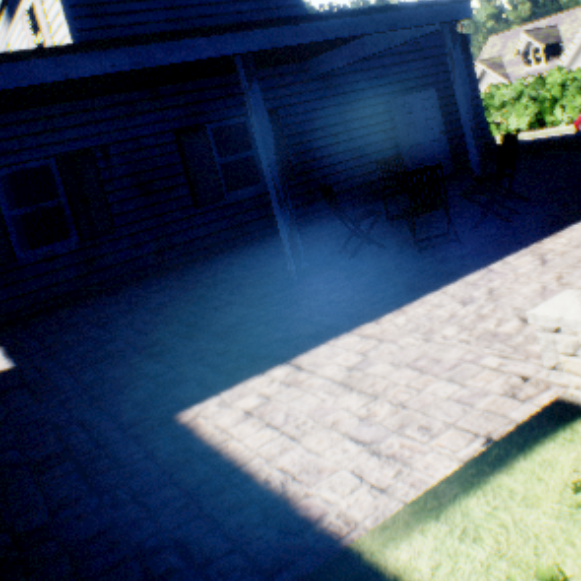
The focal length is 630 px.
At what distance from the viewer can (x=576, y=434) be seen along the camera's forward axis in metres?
3.72

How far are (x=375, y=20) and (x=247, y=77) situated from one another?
86.2 inches

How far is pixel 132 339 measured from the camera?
8.07m

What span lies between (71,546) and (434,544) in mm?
2066

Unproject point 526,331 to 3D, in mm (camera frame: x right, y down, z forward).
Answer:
(1879, 312, 4926)

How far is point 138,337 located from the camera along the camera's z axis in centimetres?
808

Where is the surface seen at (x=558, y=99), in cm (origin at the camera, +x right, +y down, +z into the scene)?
(1602, -1137, 3494)

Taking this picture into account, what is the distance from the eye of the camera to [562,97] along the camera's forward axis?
3452 centimetres

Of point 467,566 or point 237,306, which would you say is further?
point 237,306

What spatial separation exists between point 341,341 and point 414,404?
5.39 ft

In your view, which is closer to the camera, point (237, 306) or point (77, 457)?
point (77, 457)

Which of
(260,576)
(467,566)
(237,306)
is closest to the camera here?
(467,566)

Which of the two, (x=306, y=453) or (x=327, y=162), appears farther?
(x=327, y=162)

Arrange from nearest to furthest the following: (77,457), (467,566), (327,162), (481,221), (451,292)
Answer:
(467,566)
(77,457)
(451,292)
(481,221)
(327,162)

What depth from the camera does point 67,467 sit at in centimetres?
501

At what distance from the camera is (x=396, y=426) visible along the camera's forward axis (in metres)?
4.13

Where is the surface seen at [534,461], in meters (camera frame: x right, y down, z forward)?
(1.37, 0.93, 3.57)

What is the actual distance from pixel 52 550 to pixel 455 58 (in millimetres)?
8953

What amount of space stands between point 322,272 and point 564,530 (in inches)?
236

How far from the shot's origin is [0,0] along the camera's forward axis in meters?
15.2

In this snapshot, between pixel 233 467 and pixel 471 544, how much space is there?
1.67m

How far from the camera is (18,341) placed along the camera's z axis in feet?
32.0

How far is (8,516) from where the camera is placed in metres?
4.55
